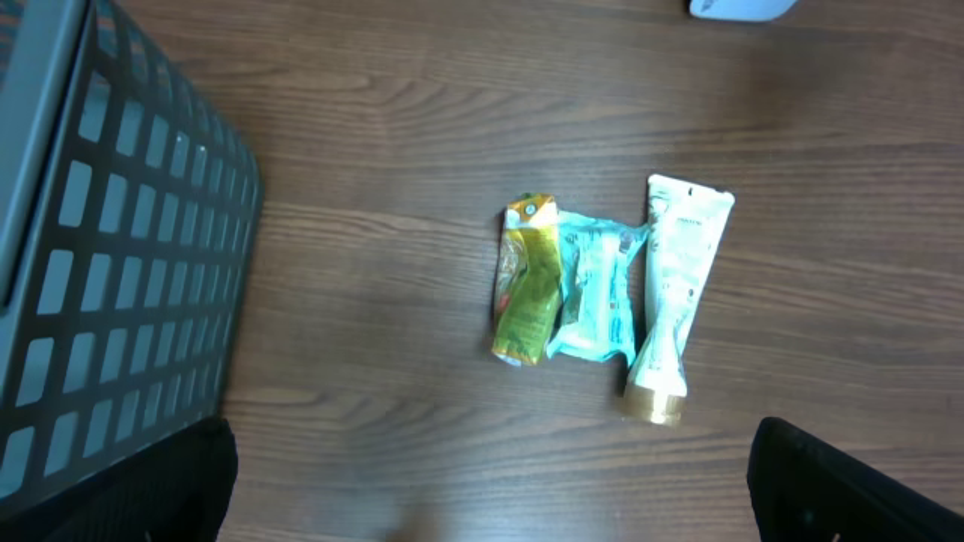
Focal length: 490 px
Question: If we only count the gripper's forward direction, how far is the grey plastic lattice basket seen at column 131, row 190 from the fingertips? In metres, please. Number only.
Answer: 0.152

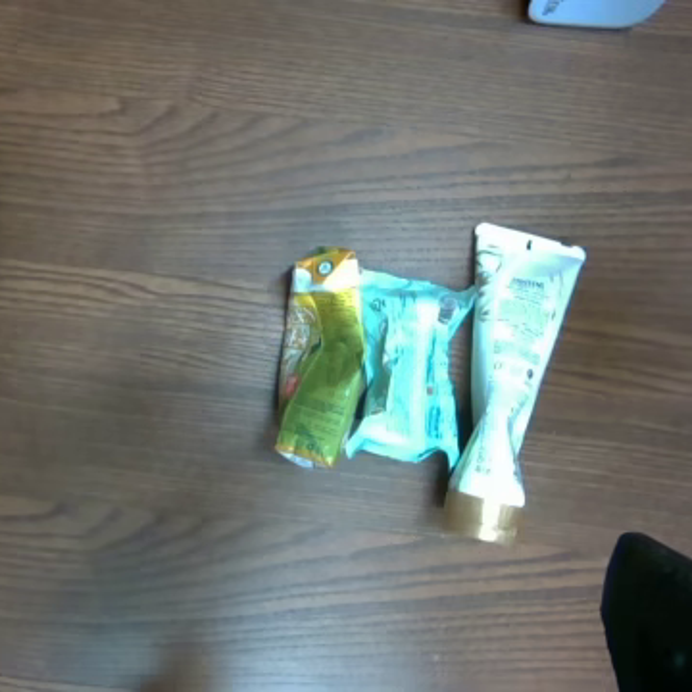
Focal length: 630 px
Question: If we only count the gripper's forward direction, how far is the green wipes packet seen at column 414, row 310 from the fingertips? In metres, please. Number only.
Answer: 0.302

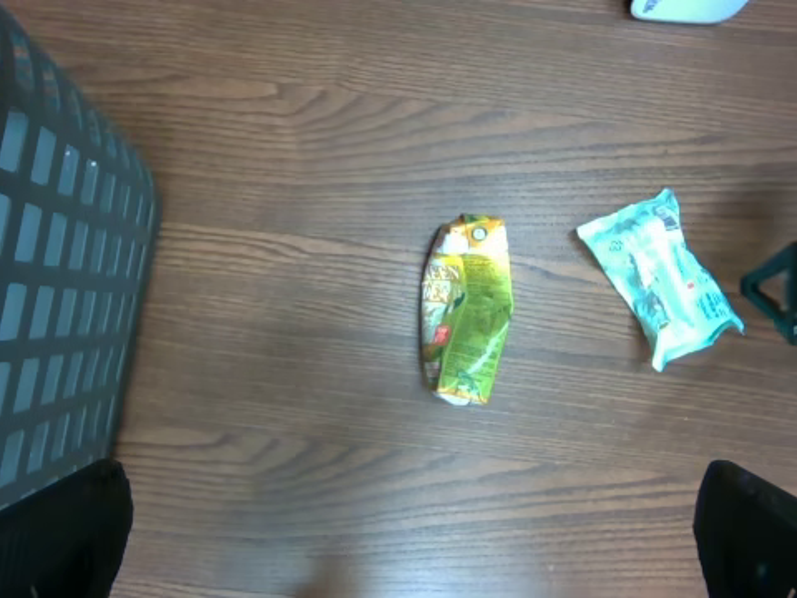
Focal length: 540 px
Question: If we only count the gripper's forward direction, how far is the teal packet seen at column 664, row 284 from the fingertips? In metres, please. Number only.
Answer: 0.316

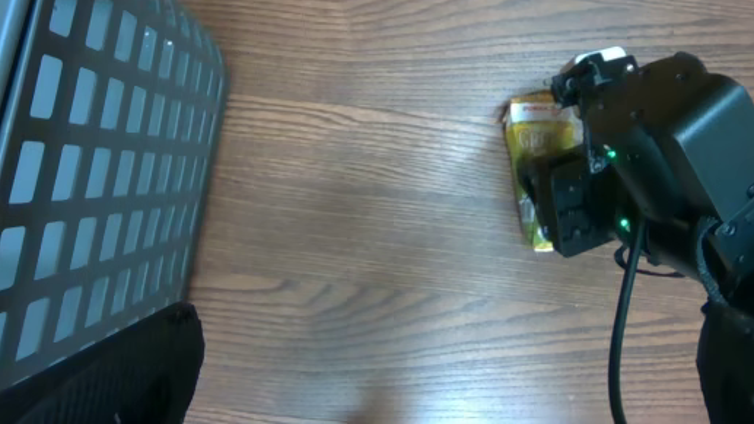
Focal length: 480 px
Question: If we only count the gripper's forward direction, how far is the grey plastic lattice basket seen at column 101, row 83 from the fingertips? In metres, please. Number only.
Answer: 0.153

